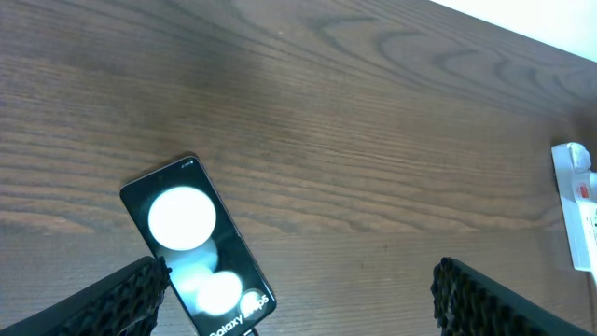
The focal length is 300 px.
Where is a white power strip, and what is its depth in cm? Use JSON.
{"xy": [576, 178], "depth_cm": 47.3}
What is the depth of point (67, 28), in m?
0.27
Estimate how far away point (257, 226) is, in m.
0.30
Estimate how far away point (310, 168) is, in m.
0.33
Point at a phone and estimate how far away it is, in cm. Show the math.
Pixel: (183, 220)
Opposite edges: (170, 267), (237, 229)
Apparent span = √((237 − 170)² + (267 − 229)²) = 77 px
True span ≈ 6.4 cm
Depth = focal length × true span ÷ apparent span = 300 × 6.4 ÷ 77 = 24.9 cm
